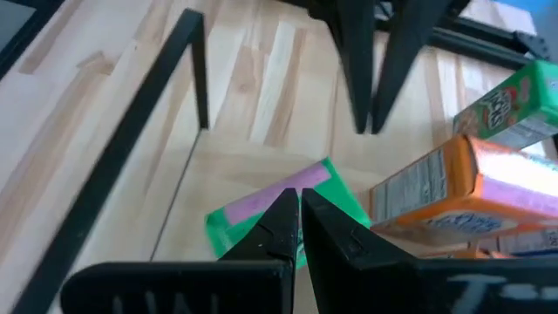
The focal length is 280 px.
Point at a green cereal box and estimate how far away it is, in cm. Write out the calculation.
Pixel: (510, 118)
Endpoints: (497, 87), (536, 141)
Size in the image = √((536 − 497)² + (141 − 87)²) = 67 px
Real size ≈ 7.5 cm
Depth = focal length × real size / size in the image = 280 × 7.5 / 67 = 31.3 cm
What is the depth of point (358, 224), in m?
0.075
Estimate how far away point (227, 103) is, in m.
0.346
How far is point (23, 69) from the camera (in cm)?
31.1
